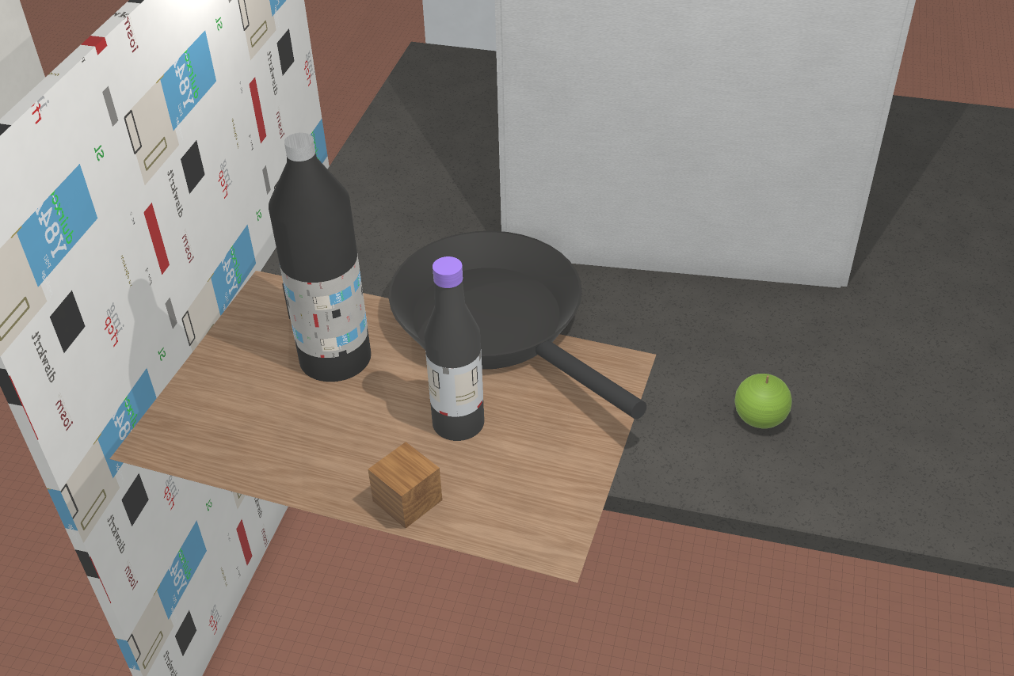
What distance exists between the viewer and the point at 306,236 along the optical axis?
121.1 centimetres

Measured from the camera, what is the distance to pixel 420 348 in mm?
1400

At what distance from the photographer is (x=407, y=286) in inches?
57.01

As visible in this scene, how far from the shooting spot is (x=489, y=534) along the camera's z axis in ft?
3.900

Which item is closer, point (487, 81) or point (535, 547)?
point (535, 547)

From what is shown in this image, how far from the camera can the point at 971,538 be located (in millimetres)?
1173

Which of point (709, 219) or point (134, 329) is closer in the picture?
point (709, 219)

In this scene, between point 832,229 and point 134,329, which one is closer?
point 832,229

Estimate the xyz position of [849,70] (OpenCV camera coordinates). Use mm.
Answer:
(381, -298, 1264)

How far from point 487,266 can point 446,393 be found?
1.031 feet

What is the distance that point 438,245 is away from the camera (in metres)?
1.484

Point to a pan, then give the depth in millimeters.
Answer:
[506, 303], 1453 millimeters

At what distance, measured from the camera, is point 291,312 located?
130.8 cm

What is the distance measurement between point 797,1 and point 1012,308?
1.663 ft

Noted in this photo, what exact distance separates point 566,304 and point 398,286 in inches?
8.33

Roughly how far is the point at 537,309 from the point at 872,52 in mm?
497

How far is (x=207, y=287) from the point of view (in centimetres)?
180.4

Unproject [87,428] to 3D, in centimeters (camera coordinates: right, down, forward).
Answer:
(-56.4, 12.2, 152.8)
